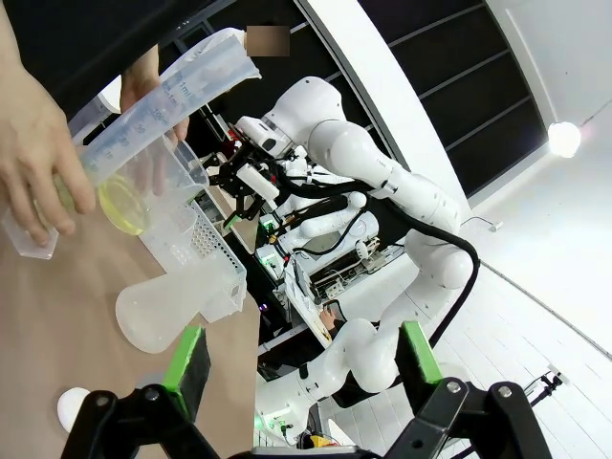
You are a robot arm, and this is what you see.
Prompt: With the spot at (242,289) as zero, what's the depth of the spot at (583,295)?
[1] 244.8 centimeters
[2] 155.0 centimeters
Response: 2

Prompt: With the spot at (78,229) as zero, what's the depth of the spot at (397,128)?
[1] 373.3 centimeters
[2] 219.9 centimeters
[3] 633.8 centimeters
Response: 1

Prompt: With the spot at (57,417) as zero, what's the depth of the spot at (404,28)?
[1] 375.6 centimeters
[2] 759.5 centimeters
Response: 1

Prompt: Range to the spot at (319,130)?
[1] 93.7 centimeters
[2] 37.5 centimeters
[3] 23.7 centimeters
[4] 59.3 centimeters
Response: 4

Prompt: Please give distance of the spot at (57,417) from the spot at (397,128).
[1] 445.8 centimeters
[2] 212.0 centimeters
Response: 1

